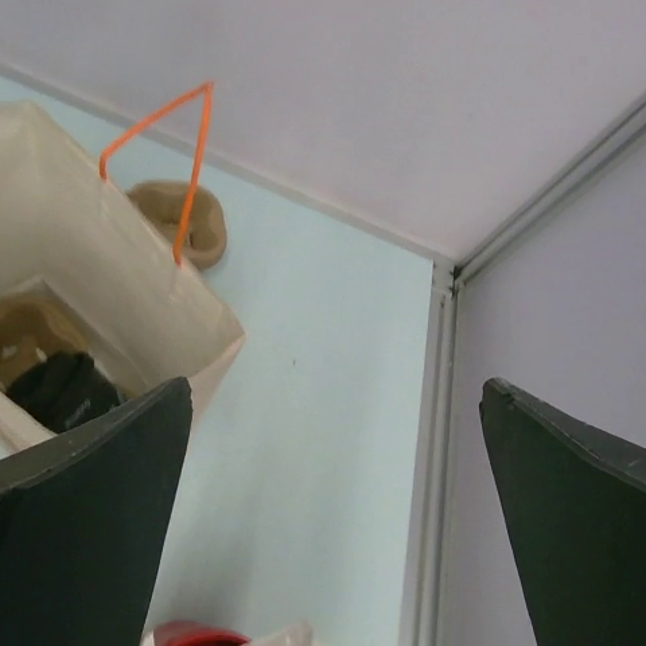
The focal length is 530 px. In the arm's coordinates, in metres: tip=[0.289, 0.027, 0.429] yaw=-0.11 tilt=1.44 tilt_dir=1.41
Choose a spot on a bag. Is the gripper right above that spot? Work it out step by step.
Bag: pixel (16, 218)
Where the gripper would land: (165, 560)
Gap right in the picture ~ -0.167 m
Gap up in the picture ~ 0.218 m
Picture right, in the arm's axes = (cos(yaw), sin(yaw)) = (cos(-0.11), sin(-0.11)) = (0.994, -0.110)
Picture up, in the arm's axes = (-sin(yaw), cos(yaw)) = (0.110, 0.994)
Move = gap right * picture right + gap up * picture up = -0.167 * (0.994, -0.110) + 0.218 * (0.110, 0.994) = (-0.142, 0.235) m
New position = tip + move = (0.289, 0.027) + (-0.142, 0.235) = (0.147, 0.262) m
Distance to move = sqrt((-0.142)**2 + 0.235**2) = 0.275 m
Lined up (within 0.02 m)? 0.275 >= 0.02, so no
